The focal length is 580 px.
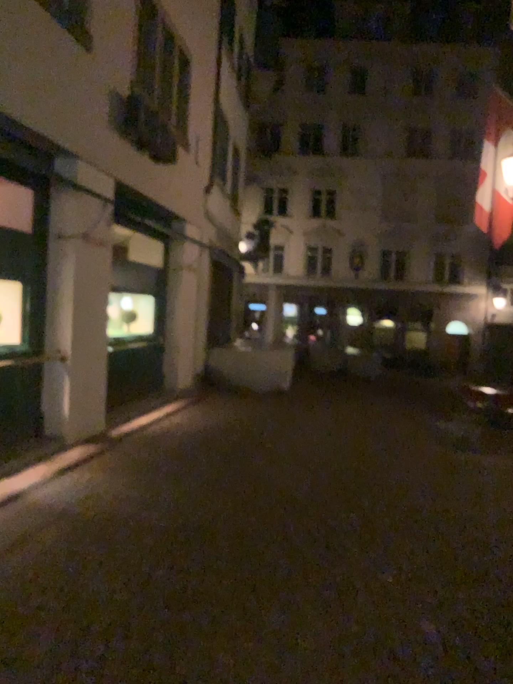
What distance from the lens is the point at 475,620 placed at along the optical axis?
325 centimetres

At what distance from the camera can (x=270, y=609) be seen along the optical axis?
3180 millimetres

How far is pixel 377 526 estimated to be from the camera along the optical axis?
15.0 ft

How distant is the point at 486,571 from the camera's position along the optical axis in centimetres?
393

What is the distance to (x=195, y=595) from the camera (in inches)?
129

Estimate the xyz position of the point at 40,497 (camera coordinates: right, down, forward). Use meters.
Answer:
(-1.71, 1.29, 4.59)

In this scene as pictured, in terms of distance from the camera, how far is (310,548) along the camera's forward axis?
13.3 feet

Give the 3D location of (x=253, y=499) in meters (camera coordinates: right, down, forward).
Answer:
(-0.01, 1.42, 4.97)

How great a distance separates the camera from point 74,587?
3256 mm

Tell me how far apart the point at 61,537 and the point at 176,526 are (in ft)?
2.68

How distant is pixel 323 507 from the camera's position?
486 cm

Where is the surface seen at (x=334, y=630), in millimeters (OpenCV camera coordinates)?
(410, 1545, 3014)

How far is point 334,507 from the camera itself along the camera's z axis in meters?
4.88

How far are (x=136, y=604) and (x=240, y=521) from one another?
1.43 m
